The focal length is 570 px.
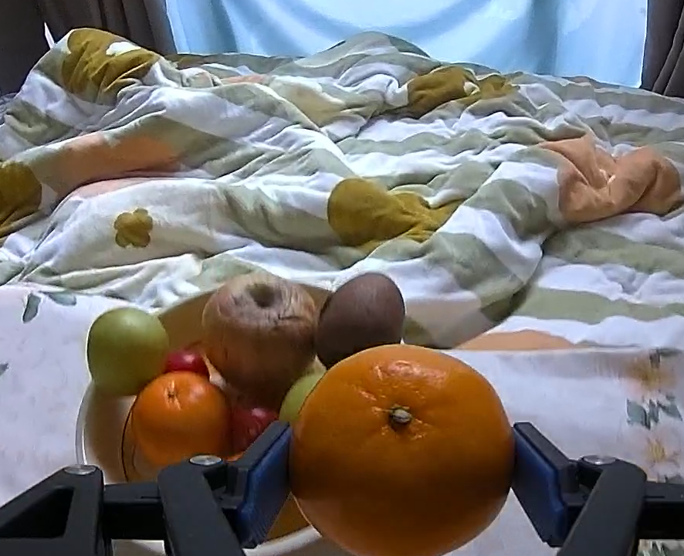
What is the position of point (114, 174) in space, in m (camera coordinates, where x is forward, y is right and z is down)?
(0.928, -0.393, -0.179)

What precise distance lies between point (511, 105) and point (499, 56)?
0.467m

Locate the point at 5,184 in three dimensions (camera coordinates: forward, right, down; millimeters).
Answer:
(936, -634, -176)

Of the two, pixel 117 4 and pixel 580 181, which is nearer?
pixel 580 181

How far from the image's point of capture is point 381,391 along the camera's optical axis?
0.386 feet

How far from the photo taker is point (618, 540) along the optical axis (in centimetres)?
6.4

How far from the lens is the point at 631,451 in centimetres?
27.8

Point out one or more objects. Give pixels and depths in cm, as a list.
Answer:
- bowl (101, 439): 30.3 cm
- brown apple (259, 337): 30.1 cm
- kiwi (361, 310): 29.8 cm

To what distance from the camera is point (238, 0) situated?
4.816 feet

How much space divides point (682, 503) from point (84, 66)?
1239mm

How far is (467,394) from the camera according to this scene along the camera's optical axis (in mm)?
118

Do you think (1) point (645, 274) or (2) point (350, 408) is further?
(1) point (645, 274)

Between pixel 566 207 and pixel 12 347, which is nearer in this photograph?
pixel 12 347

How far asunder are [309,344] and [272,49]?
4.609 feet

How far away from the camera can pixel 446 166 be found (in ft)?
2.837

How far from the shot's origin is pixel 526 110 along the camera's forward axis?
0.955m

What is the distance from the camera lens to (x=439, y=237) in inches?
24.62

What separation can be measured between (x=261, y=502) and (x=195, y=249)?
0.710m
